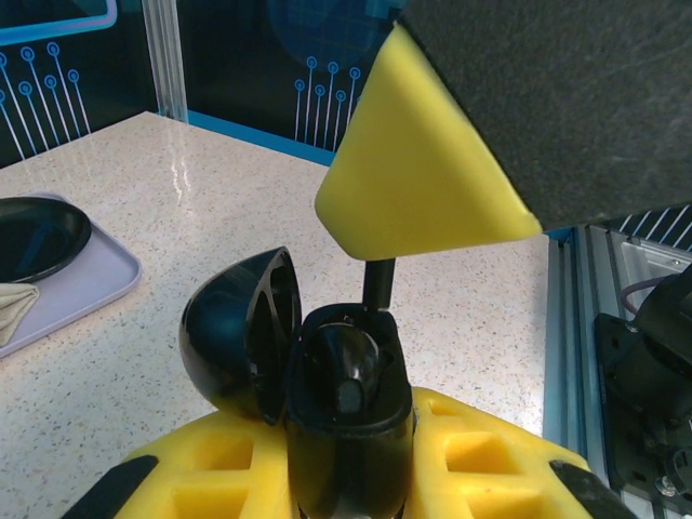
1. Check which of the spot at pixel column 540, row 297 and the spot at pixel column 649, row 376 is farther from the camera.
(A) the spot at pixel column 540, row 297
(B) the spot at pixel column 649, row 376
(A) the spot at pixel column 540, row 297
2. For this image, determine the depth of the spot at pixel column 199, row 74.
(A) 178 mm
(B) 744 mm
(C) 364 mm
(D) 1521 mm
(B) 744 mm
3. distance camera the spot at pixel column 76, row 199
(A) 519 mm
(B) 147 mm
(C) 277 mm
(A) 519 mm
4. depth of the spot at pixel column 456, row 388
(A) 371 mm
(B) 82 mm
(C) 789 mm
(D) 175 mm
(A) 371 mm
